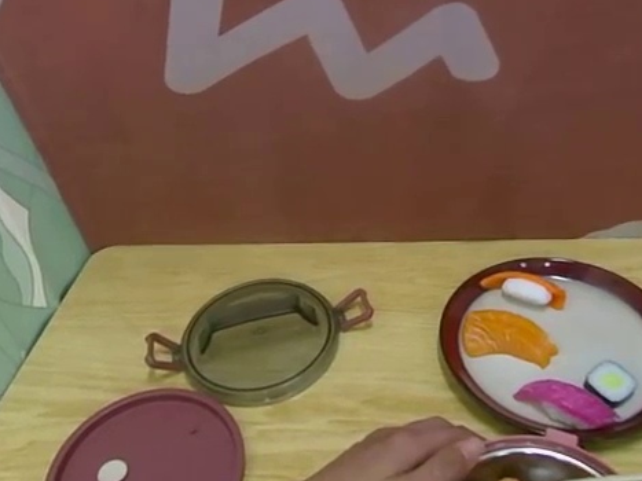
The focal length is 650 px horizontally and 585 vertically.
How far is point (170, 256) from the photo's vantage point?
0.748 metres

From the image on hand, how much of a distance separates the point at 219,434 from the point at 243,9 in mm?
385

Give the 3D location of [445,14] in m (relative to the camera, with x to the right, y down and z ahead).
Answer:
(0.100, -0.200, 0.491)

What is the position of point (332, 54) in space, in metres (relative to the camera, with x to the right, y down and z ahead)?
(0.010, -0.176, 0.534)

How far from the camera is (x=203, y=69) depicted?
566mm

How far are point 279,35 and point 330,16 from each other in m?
0.050

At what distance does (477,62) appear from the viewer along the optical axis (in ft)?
1.702

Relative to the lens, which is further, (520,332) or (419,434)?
(520,332)

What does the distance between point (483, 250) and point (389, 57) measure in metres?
0.262

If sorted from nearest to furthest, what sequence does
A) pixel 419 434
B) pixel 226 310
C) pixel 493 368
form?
pixel 419 434
pixel 493 368
pixel 226 310

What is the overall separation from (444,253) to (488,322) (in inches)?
4.77

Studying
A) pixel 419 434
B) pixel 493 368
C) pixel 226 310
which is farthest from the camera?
pixel 226 310

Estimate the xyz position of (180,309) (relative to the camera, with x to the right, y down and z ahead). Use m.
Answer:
(-0.140, 0.074, 0.687)

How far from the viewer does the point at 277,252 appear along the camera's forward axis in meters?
0.731

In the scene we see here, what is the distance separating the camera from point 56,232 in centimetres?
70.1

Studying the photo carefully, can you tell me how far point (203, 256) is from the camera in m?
0.744

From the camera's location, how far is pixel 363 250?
706 millimetres

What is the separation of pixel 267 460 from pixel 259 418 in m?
0.040

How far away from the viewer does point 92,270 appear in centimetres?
74.9

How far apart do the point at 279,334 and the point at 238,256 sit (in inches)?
6.21

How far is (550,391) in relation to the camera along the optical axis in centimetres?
51.7
